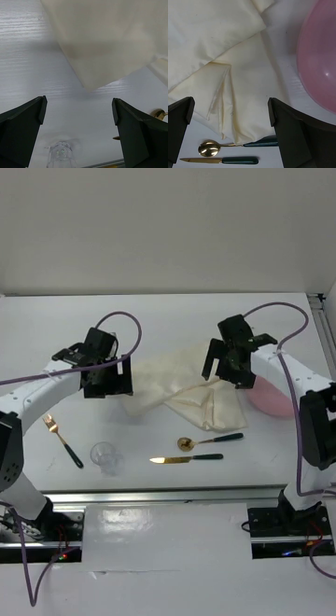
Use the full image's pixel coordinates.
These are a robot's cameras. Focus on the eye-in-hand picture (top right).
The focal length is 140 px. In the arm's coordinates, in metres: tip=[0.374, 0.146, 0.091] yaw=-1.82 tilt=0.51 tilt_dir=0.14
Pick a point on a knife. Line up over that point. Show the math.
Knife: at (222, 160)
Spot straight below the gripper: (241, 77)
Error right in the picture ≈ -0.042 m
Error up in the picture ≈ -0.206 m
Picture right, in the arm's axes = (cos(yaw), sin(yaw)) = (cos(-1.82), sin(-1.82)) = (-0.247, -0.969)
Picture up, in the arm's axes = (-sin(yaw), cos(yaw)) = (0.969, -0.247)
Move = error right × picture right + error up × picture up = -0.042 × (-0.247, -0.969) + (-0.206) × (0.969, -0.247) = (-0.189, 0.092) m
New position = tip + move = (0.374, 0.146) + (-0.189, 0.092) = (0.185, 0.238) m
Length of the move = √((-0.189)² + 0.092²) = 0.210 m
Lined up already (within 0.02 m)? 0.210 ≥ 0.02, so no
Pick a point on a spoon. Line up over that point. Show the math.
Spoon: at (210, 147)
Spot straight below the gripper: (241, 77)
Error right in the picture ≈ -0.065 m
Error up in the picture ≈ -0.164 m
Picture right, in the arm's axes = (cos(yaw), sin(yaw)) = (cos(-1.82), sin(-1.82)) = (-0.247, -0.969)
Picture up, in the arm's axes = (-sin(yaw), cos(yaw)) = (0.969, -0.247)
Move = error right × picture right + error up × picture up = -0.065 × (-0.247, -0.969) + (-0.164) × (0.969, -0.247) = (-0.143, 0.103) m
New position = tip + move = (0.374, 0.146) + (-0.143, 0.103) = (0.231, 0.249) m
Length of the move = √((-0.143)² + 0.103²) = 0.176 m
Lined up already (within 0.02 m)? 0.176 ≥ 0.02, so no
